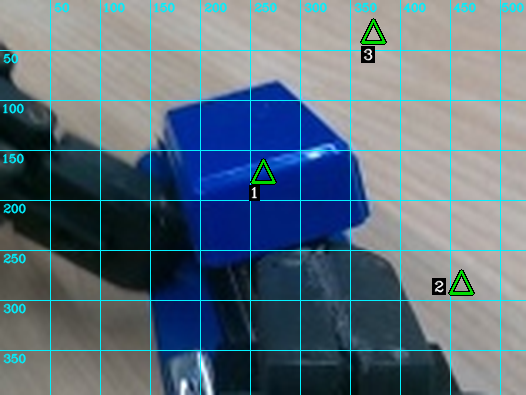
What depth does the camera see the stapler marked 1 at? The camera is 13.0 cm from the stapler marked 1.
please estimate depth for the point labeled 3 About 28.0 cm from the camera.
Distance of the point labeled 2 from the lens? It's about 18.6 cm away.
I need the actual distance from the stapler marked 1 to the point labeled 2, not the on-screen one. ~8.0 cm
